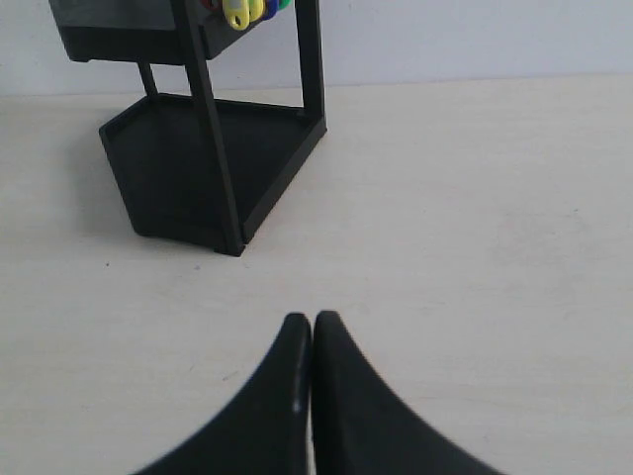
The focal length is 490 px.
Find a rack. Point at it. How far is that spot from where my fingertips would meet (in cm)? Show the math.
Where the fingertips would meet: at (312, 347), depth ≈ 12.0 cm
Rack: at (194, 195), depth ≈ 43.7 cm
Ahead = object depth - fingertip depth = 43.7 - 12.0 = 31.7 cm
Right of the fingertips ≈ -10.8 cm
Down from the fingertips ≈ -5.2 cm
Distance = sqrt(ahead^2 + right^2 + down^2) = sqrt(31.7^2 + (-10.8)^2 + (-5.2)^2) = 33.9 cm
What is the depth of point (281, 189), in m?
0.46
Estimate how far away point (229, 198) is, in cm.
37.3
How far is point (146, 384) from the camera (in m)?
0.31
